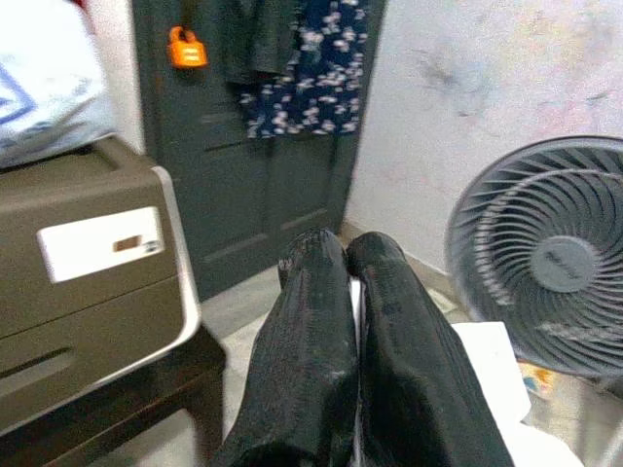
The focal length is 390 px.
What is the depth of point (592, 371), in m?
0.423
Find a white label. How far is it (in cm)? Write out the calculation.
Position in the image: (85, 247)
Edge pixels: (96, 217), (106, 267)
Span in the image = √((106 - 96)² + (267 - 217)²) = 51 px
Physical span ≈ 5.1 cm
Depth = focal length × physical span / span in the image = 390 × 5.1 / 51 = 39.0 cm
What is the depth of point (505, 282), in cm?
48.2
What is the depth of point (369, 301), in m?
0.072
